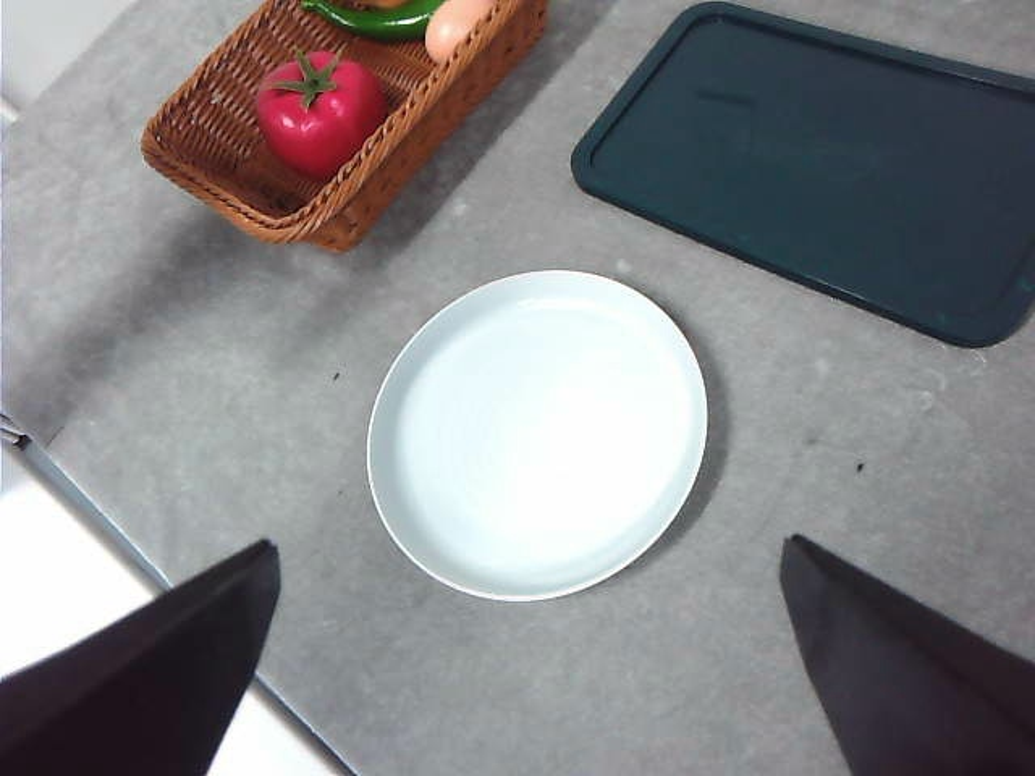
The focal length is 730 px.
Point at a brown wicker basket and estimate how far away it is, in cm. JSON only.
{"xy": [348, 180], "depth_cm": 43.6}
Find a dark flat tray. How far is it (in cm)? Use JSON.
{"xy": [825, 162], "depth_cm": 41.6}
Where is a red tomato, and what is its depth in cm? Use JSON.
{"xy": [319, 110], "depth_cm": 46.0}
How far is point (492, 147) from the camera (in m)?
0.500
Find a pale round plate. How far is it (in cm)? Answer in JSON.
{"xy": [537, 430], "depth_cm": 39.7}
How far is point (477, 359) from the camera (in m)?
0.426
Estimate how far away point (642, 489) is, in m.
0.366
